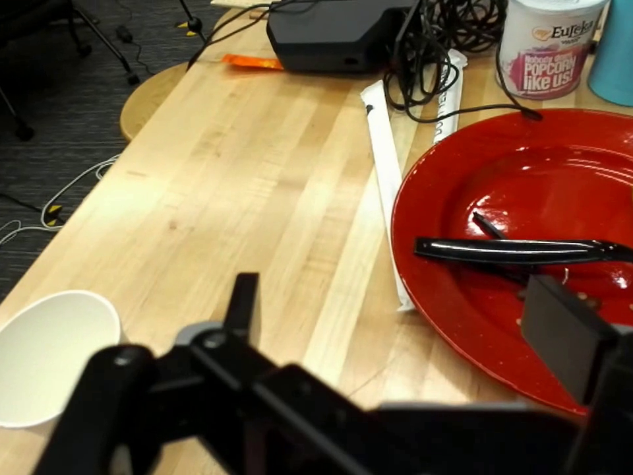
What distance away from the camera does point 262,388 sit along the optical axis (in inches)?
3.52

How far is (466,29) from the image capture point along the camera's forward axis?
0.523m

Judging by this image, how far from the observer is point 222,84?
56.8 cm

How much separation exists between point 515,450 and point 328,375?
247mm

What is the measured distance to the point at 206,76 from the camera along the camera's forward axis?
585mm

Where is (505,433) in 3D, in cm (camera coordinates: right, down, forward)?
(3.4, 3.6, 8.9)

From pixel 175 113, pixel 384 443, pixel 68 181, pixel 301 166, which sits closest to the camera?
pixel 384 443

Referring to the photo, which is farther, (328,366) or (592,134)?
(592,134)

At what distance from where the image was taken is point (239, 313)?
128 mm

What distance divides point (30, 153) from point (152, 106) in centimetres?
177.9

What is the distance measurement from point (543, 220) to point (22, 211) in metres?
2.484

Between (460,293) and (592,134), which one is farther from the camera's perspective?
(592,134)

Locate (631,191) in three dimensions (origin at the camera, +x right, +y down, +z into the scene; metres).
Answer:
(0.249, -0.036, 0.390)

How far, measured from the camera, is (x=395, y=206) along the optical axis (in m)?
0.381

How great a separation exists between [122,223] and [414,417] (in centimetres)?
39.9

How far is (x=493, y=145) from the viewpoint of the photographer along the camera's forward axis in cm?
42.0

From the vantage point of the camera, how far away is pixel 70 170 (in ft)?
8.056

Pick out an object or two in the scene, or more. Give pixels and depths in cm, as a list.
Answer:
- black utensil (542, 251): 33.5 cm
- wooden table (252, 185): 45.2 cm
- white cup (43, 355): 26.1 cm
- red plate (456, 171): 40.8 cm
